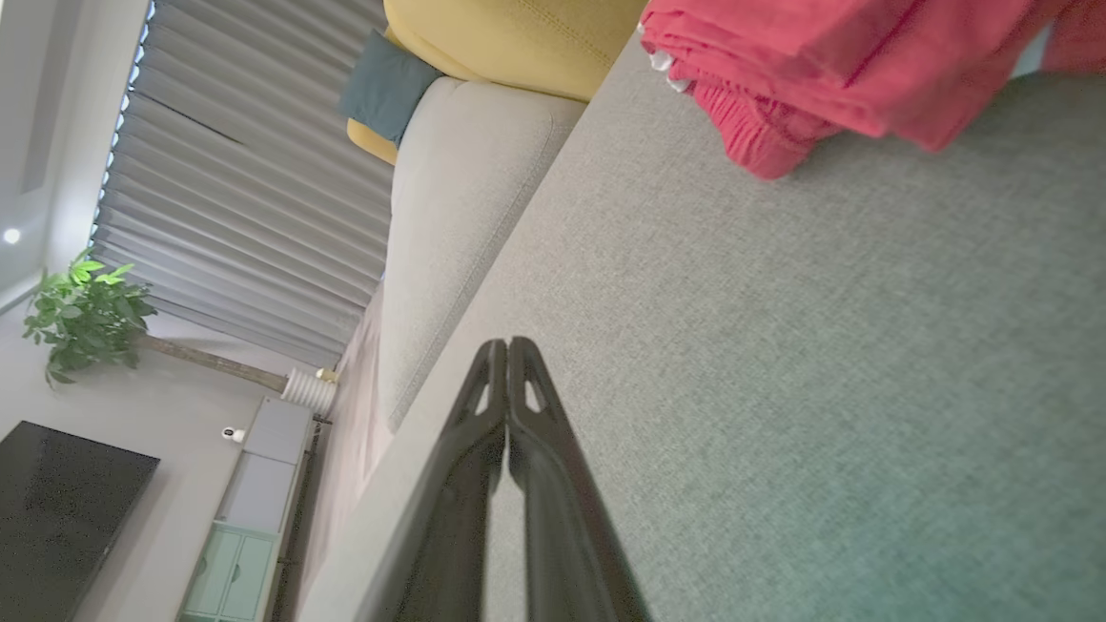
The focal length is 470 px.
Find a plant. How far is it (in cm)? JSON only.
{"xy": [83, 317], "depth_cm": 290.6}
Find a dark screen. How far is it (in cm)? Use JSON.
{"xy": [8, 517], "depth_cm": 207.2}
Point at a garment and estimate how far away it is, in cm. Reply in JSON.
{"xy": [846, 39], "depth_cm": 10.1}
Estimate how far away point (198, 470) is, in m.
2.828
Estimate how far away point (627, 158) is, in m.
0.264
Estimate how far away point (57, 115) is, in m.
3.016
